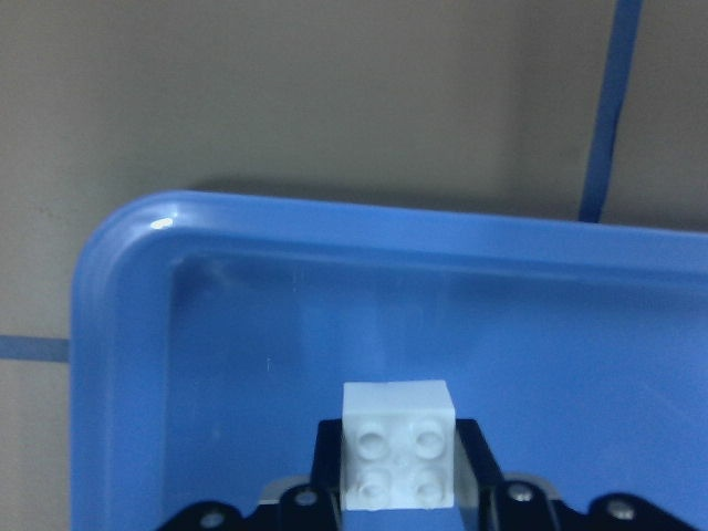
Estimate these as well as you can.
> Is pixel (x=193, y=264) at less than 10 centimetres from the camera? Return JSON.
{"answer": false}
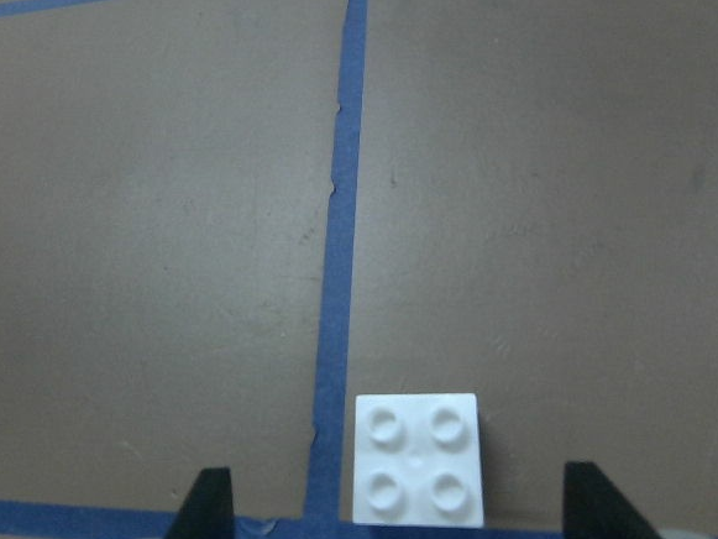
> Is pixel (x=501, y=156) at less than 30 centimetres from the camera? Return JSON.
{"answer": true}
